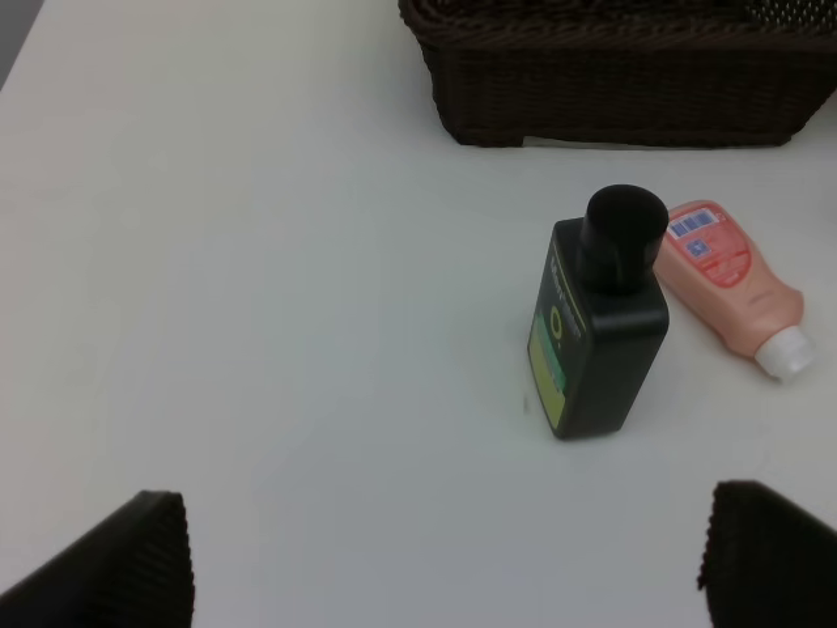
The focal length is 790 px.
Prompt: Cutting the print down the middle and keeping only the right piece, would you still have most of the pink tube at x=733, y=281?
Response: yes

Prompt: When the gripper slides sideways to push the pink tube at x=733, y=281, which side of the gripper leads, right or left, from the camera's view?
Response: right

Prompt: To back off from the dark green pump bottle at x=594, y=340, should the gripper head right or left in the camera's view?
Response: left

